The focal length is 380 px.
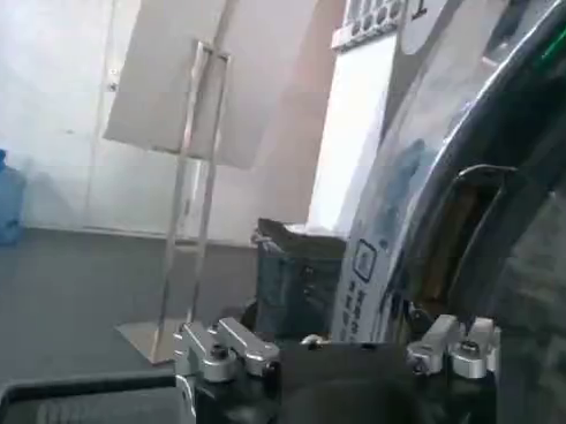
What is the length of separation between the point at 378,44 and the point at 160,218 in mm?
2183

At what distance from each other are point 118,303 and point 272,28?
1299mm

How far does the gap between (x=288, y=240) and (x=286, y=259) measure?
0.441 feet

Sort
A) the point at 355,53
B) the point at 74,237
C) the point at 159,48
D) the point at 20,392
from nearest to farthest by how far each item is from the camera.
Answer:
1. the point at 20,392
2. the point at 159,48
3. the point at 355,53
4. the point at 74,237

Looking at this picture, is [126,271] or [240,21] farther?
[126,271]

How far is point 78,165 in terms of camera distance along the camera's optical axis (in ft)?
9.271

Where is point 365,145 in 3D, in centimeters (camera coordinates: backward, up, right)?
(-163.9, 29.1, 36.8)

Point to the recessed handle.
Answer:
[455,226]

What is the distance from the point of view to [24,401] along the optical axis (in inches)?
25.57

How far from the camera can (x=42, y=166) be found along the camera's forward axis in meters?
2.739

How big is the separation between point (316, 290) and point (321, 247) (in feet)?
0.601

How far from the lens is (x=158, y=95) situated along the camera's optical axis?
1229 mm

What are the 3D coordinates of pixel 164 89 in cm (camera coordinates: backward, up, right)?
(-122.9, 38.9, -37.4)

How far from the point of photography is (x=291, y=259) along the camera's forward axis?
57.71 inches

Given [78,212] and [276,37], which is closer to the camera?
[276,37]

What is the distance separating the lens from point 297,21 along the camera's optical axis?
4.542ft

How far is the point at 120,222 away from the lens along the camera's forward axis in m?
2.976

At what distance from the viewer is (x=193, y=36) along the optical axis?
1.215 metres
